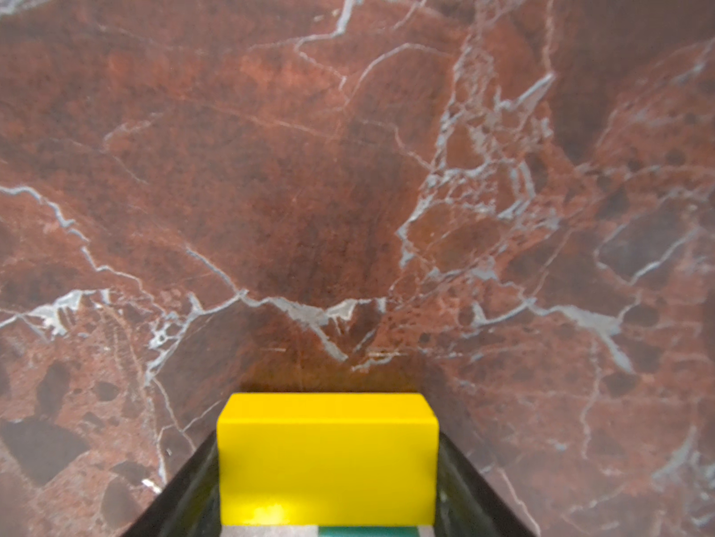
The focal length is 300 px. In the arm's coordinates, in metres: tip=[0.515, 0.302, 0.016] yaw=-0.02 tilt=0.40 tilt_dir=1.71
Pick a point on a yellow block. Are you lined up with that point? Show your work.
Yellow block: pixel (327, 459)
Going straight down, the gripper lands at: (327, 441)
Gap right in the picture ≈ 0.001 m
Gap up in the picture ≈ 0.003 m
Picture right, in the arm's axes = (cos(yaw), sin(yaw)) = (cos(-0.02), sin(-0.02)) = (1.000, -0.020)
Picture up, in the arm's axes = (-sin(yaw), cos(yaw)) = (0.020, 1.000)
Move = gap right × picture right + gap up × picture up = 0.001 × (1.000, -0.020) + 0.003 × (0.020, 1.000) = (0.001, 0.003) m
New position = tip + move = (0.515, 0.302) + (0.001, 0.003) = (0.516, 0.305) m
Distance to move = √(0.001² + 0.003²) = 0.003 m
Lined up (within 0.02 m)? 0.003 < 0.02, so yes
